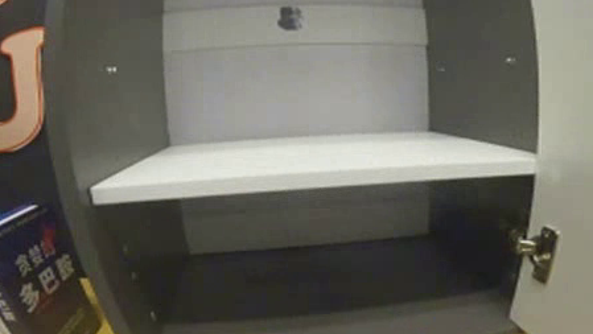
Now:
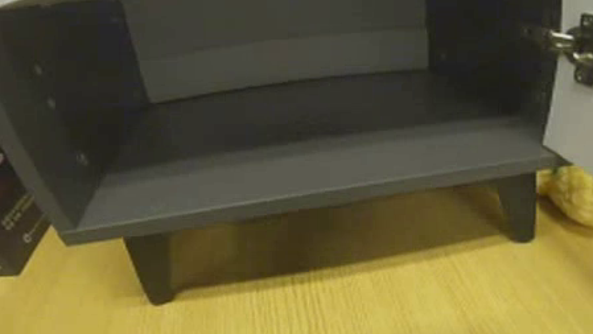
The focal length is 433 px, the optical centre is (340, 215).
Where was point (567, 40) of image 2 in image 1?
[530, 245]
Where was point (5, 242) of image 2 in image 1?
out of view
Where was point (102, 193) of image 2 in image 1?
out of view
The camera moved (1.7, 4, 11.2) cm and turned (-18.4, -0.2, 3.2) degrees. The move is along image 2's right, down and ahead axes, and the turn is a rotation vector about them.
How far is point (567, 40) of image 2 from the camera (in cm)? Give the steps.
Match in image 1: (530, 245)
Lens distortion: too large to triangulate
Estimated depth ≈ 25.0 cm
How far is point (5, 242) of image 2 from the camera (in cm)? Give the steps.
Match in image 1: out of view, so can't triangulate
Estimated depth ≈ 37.5 cm
